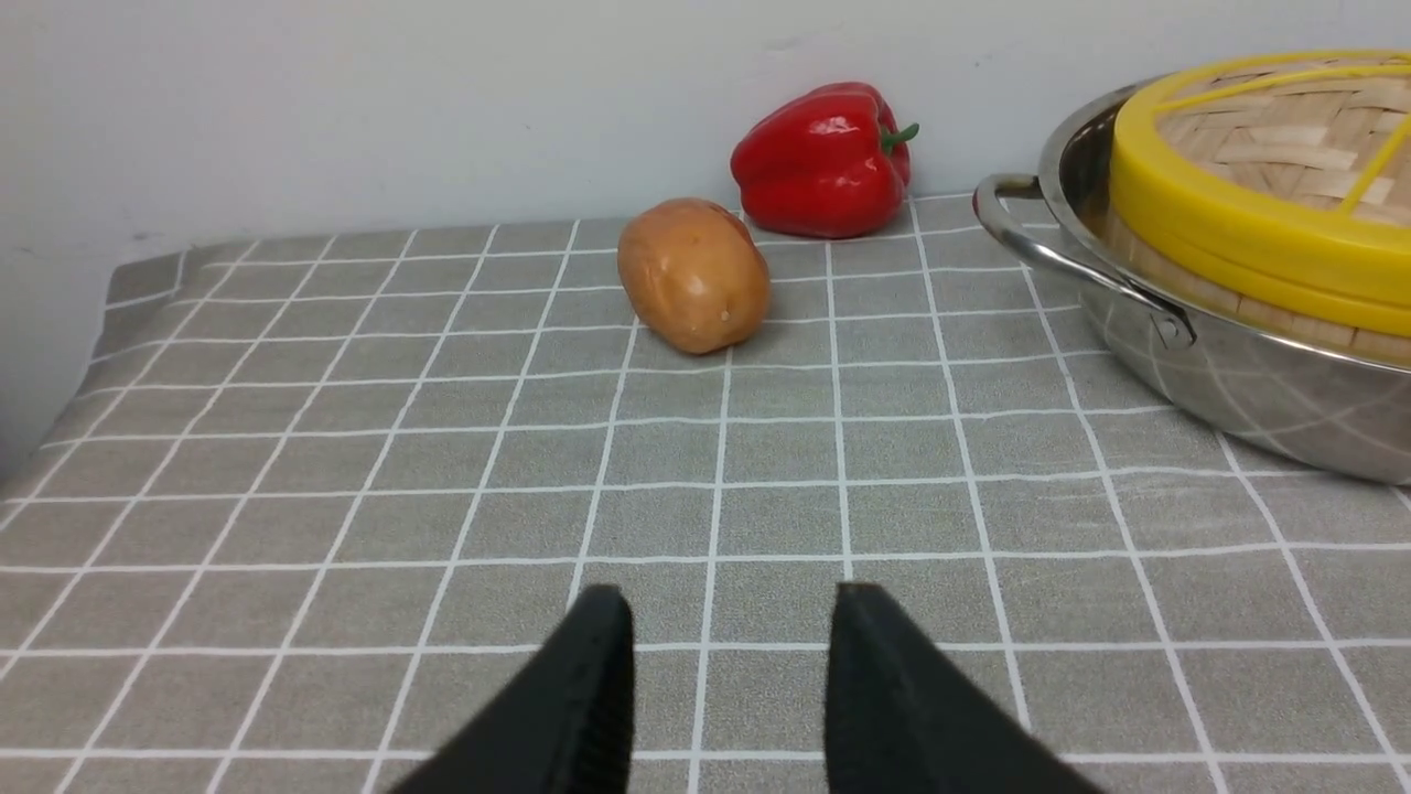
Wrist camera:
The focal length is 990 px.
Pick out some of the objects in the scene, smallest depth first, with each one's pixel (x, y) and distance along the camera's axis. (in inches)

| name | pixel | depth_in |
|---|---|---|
| yellow round basket | [1274, 191] | 15.5 |
| brown potato | [693, 274] | 16.4 |
| red bell pepper | [833, 161] | 19.4 |

